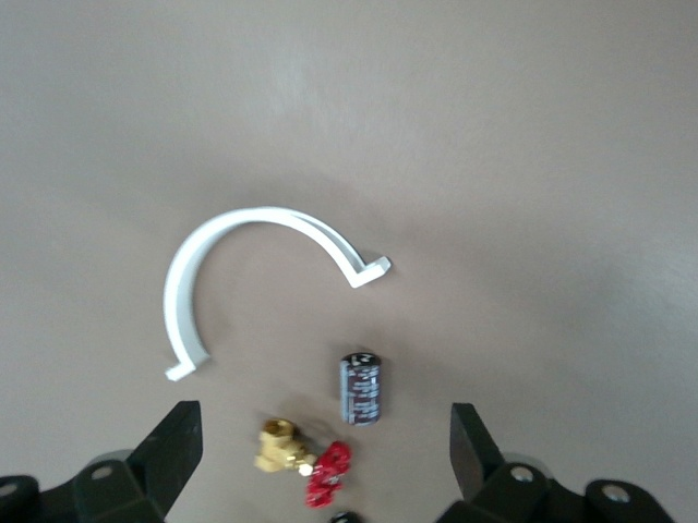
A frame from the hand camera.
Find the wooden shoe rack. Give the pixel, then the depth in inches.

I don't see a wooden shoe rack.

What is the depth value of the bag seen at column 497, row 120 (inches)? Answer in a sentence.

I can't tell, because I don't see any bag.

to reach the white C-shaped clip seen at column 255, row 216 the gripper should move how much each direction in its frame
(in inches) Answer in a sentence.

To touch the white C-shaped clip seen at column 255, row 216, the robot must shift its gripper 2.3in left, 3.4in up and 5.7in forward.

